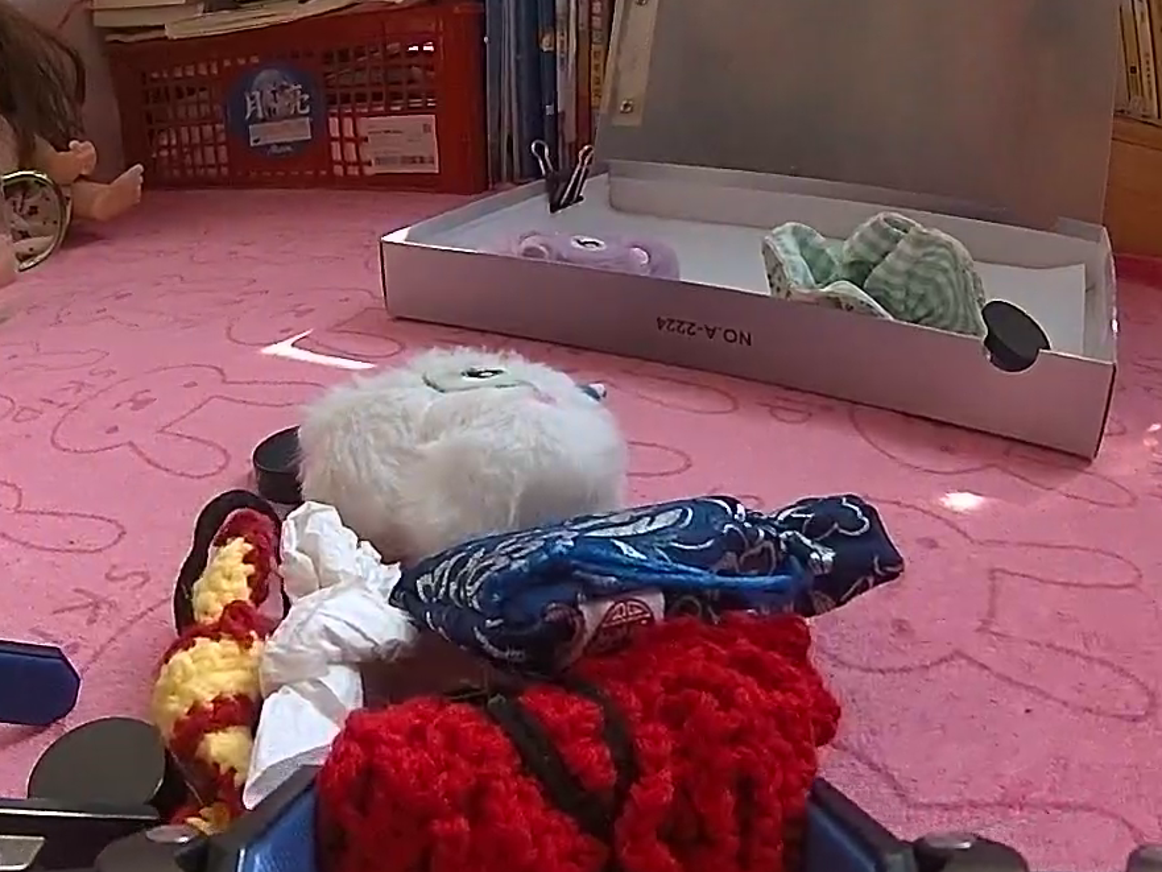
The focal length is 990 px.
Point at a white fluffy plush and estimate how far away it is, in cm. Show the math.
Pixel: (443, 447)
Edge pixels: (302, 485), (606, 408)
Size in the image = √((606 − 302)² + (485 − 408)²) = 314 px
Physical size ≈ 8.1 cm
Depth = focal length × physical size / size in the image = 990 × 8.1 / 314 = 25.5 cm
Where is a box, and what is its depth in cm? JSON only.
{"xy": [825, 66], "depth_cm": 51.7}
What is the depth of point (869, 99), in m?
0.51
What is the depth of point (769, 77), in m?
0.54
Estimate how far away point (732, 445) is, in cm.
31.0
